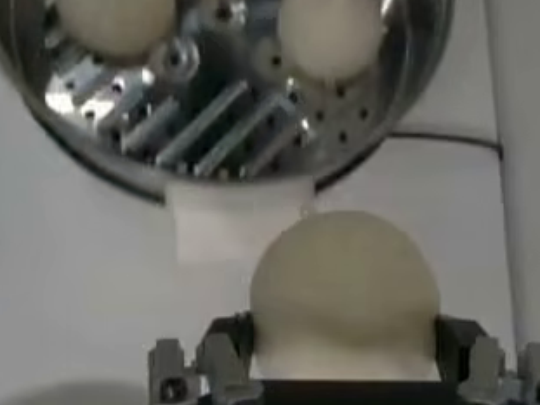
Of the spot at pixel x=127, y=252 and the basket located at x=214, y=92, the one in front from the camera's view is the basket located at x=214, y=92.
